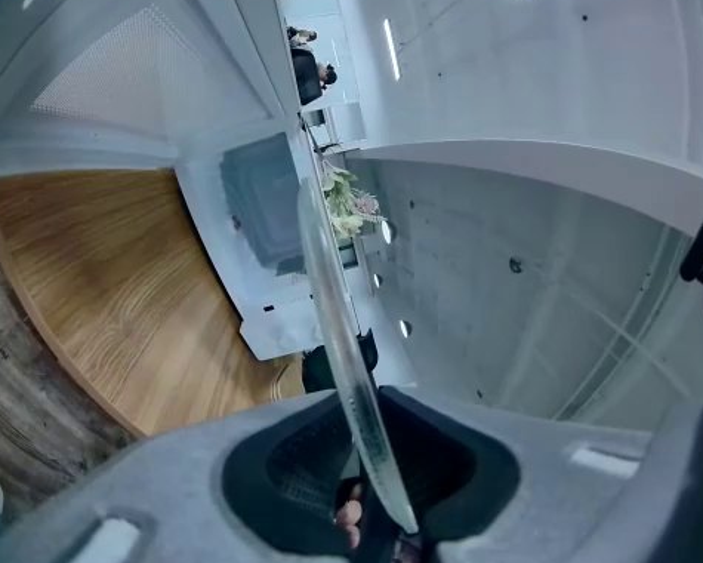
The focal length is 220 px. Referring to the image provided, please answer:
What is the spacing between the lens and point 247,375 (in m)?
0.44

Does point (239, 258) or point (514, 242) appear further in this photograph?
point (514, 242)

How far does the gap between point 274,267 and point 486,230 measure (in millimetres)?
3359

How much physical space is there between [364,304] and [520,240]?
5.10 m

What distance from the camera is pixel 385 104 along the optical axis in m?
4.07

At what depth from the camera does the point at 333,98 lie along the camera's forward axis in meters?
3.96

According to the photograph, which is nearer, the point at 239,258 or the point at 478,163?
the point at 239,258

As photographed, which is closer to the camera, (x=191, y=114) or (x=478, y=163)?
(x=191, y=114)

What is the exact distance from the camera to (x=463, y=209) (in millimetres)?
3304

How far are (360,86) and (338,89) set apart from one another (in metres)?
0.48

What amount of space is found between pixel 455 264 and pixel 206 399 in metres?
4.35

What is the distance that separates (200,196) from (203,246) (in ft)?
0.34

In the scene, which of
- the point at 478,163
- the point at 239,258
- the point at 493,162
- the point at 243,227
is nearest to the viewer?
the point at 239,258

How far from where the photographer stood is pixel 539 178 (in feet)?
3.11

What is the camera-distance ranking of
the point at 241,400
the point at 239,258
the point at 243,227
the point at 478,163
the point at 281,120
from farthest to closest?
1. the point at 478,163
2. the point at 243,227
3. the point at 239,258
4. the point at 241,400
5. the point at 281,120

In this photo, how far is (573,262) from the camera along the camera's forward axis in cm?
179.2

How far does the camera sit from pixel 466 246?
3525 millimetres

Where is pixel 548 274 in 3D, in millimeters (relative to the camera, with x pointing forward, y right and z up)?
(2167, 2396, 83)

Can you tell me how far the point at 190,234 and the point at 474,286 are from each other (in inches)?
163.30

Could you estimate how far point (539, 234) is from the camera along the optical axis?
214.2cm

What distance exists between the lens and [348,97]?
3971 mm

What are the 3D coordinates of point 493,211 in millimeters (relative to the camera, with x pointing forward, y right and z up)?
(2720, 1985, 998)

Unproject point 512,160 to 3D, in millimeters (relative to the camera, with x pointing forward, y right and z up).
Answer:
(1081, 980, 749)
